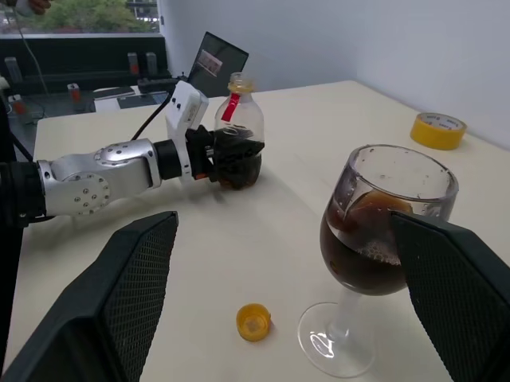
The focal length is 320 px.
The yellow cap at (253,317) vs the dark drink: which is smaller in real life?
the yellow cap
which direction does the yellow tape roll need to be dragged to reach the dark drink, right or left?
left
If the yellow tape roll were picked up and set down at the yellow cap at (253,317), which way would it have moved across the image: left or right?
left
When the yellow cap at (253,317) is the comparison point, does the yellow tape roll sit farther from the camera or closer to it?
farther
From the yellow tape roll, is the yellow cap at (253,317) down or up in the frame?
down
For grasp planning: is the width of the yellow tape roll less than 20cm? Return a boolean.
true
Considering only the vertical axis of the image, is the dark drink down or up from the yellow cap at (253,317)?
up
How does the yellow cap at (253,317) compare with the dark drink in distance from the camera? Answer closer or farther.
closer
